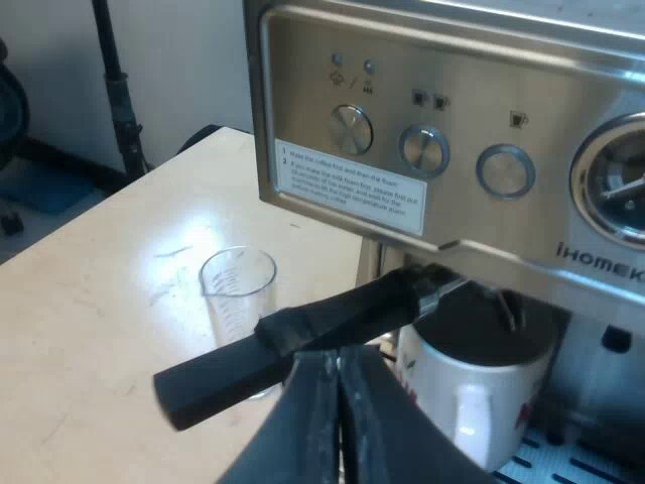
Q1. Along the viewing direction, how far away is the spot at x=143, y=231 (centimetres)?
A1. 63.8 centimetres from the camera.

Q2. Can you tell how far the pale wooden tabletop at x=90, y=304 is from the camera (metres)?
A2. Estimated at 0.552 metres.

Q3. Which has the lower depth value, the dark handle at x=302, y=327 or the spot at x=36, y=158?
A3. The dark handle at x=302, y=327 is nearer.

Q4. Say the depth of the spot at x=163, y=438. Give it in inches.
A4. Close to 17.5 inches.

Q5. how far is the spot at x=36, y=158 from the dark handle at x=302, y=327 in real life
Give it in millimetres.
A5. It comes to 1994 millimetres.

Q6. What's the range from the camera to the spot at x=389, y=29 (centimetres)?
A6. Roughly 20.4 centimetres from the viewpoint.

